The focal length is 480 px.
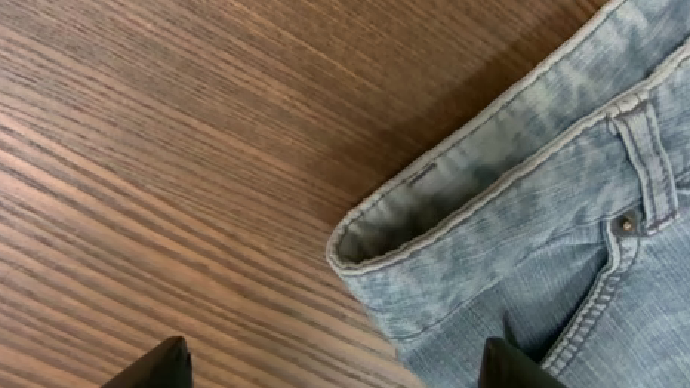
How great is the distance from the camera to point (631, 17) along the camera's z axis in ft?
0.493

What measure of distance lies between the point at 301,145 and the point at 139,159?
49mm

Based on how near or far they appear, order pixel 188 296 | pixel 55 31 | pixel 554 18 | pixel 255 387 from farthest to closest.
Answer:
pixel 255 387 > pixel 188 296 > pixel 554 18 > pixel 55 31

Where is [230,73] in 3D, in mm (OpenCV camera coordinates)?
(-33, -35, 139)

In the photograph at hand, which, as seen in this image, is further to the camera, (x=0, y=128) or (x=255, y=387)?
(x=255, y=387)

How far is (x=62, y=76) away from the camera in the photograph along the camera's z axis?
132mm

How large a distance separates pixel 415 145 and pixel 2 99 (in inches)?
4.82

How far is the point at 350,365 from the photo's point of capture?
7.76 inches

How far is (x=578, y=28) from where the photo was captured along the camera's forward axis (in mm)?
151

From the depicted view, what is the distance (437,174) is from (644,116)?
0.239 ft

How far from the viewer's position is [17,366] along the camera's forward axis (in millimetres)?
171

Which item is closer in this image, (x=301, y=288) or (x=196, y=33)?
(x=196, y=33)

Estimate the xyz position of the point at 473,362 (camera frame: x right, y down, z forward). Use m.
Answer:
(0.051, 0.067, 0.193)

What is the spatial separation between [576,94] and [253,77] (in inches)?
4.13

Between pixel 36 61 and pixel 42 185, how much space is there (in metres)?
0.038

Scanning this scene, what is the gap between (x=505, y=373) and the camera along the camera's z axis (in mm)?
82

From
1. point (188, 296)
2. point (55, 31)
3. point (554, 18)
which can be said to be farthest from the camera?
point (188, 296)

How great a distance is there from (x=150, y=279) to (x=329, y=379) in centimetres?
8.5

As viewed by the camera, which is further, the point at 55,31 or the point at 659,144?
the point at 659,144

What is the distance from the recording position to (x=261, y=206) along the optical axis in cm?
15.9

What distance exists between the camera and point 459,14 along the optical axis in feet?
0.468

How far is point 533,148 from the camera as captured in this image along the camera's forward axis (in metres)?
0.163

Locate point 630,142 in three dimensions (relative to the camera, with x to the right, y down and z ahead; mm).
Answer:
(97, -18, 164)
